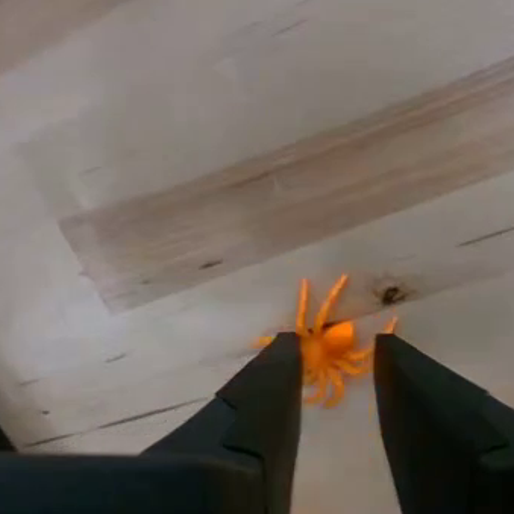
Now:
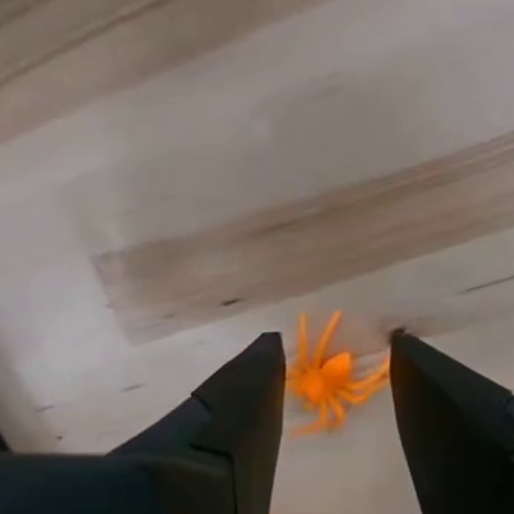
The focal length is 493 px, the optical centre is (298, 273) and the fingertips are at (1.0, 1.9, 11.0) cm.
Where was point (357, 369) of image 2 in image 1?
[357, 336]
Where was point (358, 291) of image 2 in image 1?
[346, 248]
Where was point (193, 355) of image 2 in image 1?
[176, 322]
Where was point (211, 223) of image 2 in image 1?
[183, 178]
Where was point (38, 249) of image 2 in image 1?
[5, 216]
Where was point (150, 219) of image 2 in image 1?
[119, 176]
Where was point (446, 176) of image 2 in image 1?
[434, 114]
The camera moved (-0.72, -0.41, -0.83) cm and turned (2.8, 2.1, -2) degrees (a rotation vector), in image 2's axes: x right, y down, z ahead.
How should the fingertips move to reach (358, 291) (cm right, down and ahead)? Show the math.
Match in image 1: (346, 248)
Lens distortion: small
With the camera's turn undone = (346, 248) rotated by (-2.8, -2.1, 2) degrees = (328, 274)
Shift in x = 328 − 358 = -30 px
Pixels from centre = 328 − 298 = 30 px
Depth = (focal length × move right − pixels from centre × move ahead) / shift = (493 × (-0.72) − 30 × (-0.83)) / (-30) = (-354.96 − (-24.9)) / (-30) = -330.06 / (-30) = 11.0 cm
Right of the camera = (x − centre x) × depth / focal length = (358 − 298) × 11.0 / 493 = 1.3 cm
Down from the camera = (y − centre y) × depth / focal length = (291 − 273) × 11.0 / 493 = 0.4 cm
Offset = (right, down, depth) − fingertips = (1.3, 0.4, 11.0) − (1.0, 1.9, 11.0) = (0.3, -1.5, 0.0) cm
Between the fingers? maybe
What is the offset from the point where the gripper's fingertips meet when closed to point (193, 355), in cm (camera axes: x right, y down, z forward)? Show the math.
Match in image 1: (176, 322)
Lens distortion: small
With the camera's turn undone = (176, 322) rotated by (-2.8, -2.1, 2) degrees = (154, 342)
Shift in x = 154 − 193 = -39 px
Pixels from centre = 154 − 298 = -144 px
Depth = (focal length × move right − pixels from centre × move ahead) / shift = (493 × (-0.72) − (-144) × (-0.83)) / (-39) = (-354.96 − 119.52) / (-39) = -474.48 / (-39) = 12.2 cm
Right of the camera = (x − centre x) × depth / focal length = (193 − 298) × 12.2 / 493 = -2.6 cm
Down from the camera = (y − centre y) × depth / focal length = (355 − 273) × 12.2 / 493 = 2.0 cm
Offset = (right, down, depth) − fingertips = (-2.6, 2.0, 12.2) − (1.0, 1.9, 11.0) = (-3.6, 0.1, 1.2) cm
Between the fingers? maybe
